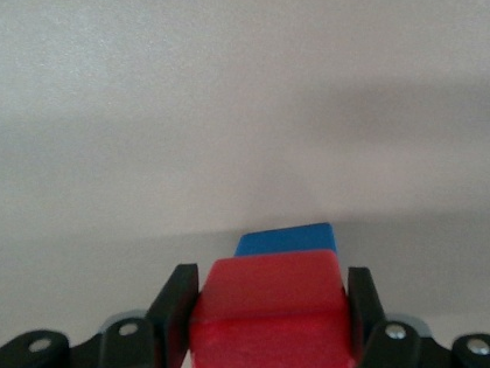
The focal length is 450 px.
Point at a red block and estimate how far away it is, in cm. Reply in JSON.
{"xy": [271, 323], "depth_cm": 13.4}
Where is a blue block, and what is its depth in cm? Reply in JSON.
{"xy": [312, 236], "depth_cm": 22.5}
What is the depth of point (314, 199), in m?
0.237
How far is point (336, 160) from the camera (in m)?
0.234
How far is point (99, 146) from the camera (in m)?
0.234
